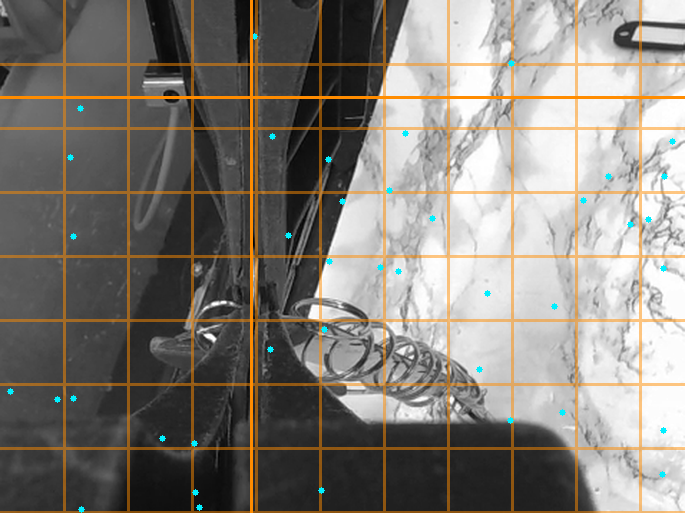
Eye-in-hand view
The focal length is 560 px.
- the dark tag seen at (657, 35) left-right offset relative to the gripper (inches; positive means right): +10
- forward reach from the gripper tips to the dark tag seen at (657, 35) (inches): 10
